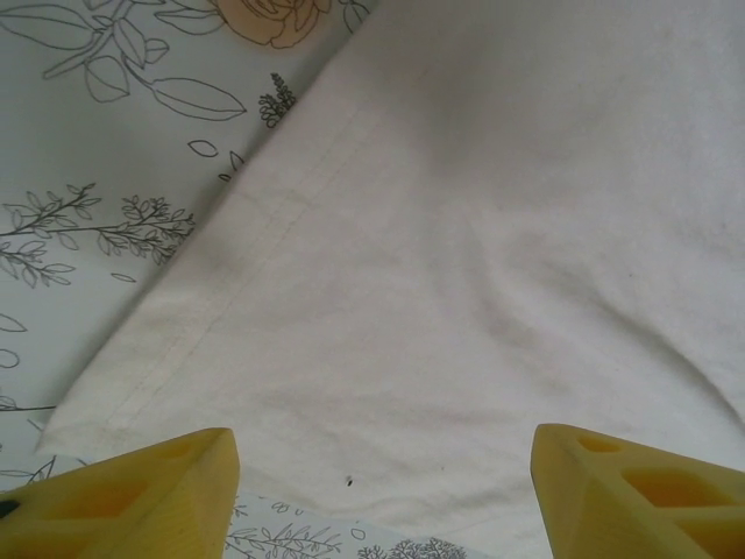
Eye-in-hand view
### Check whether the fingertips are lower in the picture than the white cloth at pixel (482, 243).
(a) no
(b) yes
b

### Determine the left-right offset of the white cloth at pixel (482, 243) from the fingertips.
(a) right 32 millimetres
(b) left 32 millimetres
a

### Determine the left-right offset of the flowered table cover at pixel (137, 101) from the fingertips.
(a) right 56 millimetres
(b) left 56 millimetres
b

